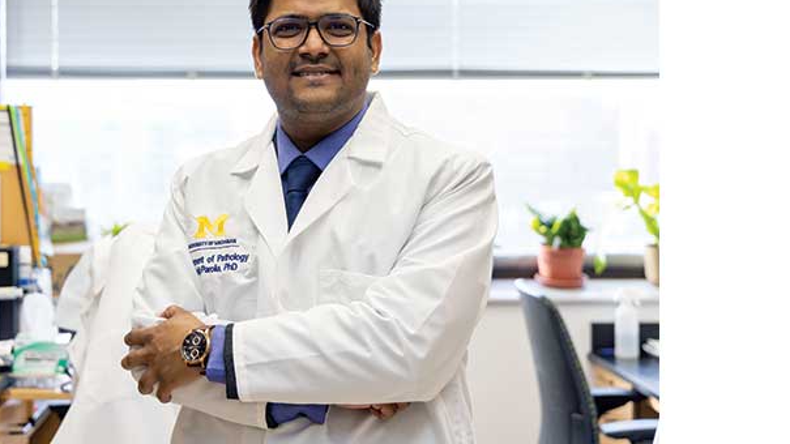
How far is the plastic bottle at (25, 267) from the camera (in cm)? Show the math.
Opposite edges: (26, 246), (28, 290)
Real span ≈ 13.0 cm
Span in the image = √((28 - 26)² + (290 - 246)²) = 44 px
Focal length ≈ 920 px
Depth = focal length · real span / span in the image = 920 · 13.0 / 44 = 271.8 cm
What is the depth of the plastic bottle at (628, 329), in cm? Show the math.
Opposite edges: (627, 289), (626, 360)
Real span ≈ 23.7 cm
Span in the image = √((627 - 626)² + (360 - 289)²) = 71 px
Depth = focal length · real span / span in the image = 920 · 23.7 / 71 = 307.1 cm
